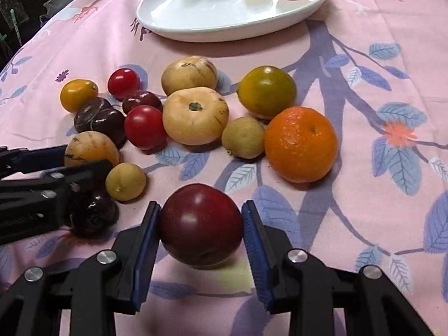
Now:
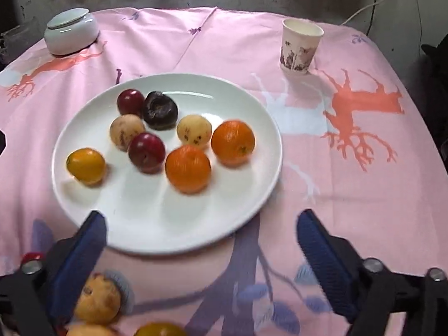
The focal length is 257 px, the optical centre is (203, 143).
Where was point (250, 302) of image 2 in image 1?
[337, 67]
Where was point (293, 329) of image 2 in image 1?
[384, 86]
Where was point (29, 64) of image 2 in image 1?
[86, 0]
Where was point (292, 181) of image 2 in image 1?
[344, 4]
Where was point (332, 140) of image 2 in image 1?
out of view
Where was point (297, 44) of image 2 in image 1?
out of view
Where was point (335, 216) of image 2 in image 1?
[385, 20]
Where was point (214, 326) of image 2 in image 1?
[312, 86]
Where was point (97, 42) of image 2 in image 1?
out of view
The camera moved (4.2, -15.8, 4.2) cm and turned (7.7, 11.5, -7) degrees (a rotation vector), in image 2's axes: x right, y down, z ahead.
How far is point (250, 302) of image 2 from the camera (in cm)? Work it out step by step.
Match in image 1: (337, 67)
Lens distortion: too large to triangulate
Depth ≈ 18.2 cm
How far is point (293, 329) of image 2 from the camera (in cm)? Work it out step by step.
Match in image 1: (384, 86)
Lens distortion: too large to triangulate
Depth ≈ 15.9 cm
